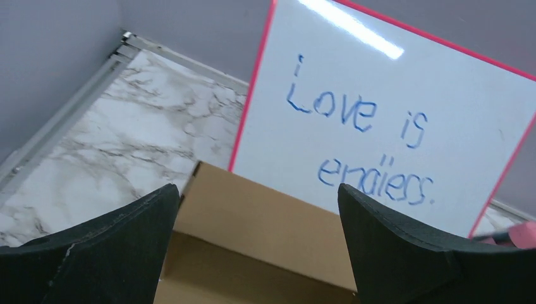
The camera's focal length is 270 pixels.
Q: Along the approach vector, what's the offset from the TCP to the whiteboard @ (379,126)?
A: 17.5cm in the pointing direction.
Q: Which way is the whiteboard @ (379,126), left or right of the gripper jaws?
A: Right.
